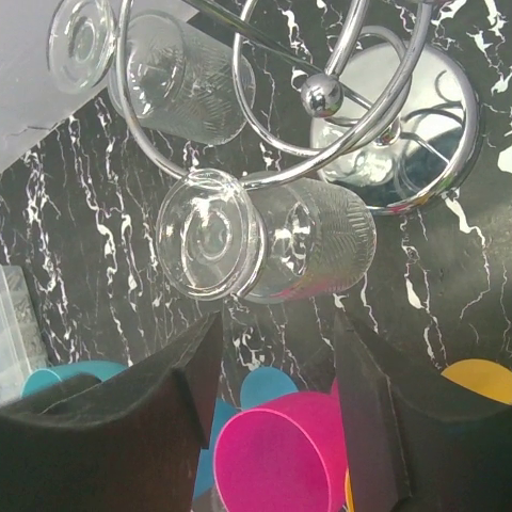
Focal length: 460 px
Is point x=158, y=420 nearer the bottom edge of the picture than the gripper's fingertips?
yes

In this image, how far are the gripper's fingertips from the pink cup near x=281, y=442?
20.2 centimetres

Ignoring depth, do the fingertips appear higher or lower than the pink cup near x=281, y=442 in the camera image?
higher

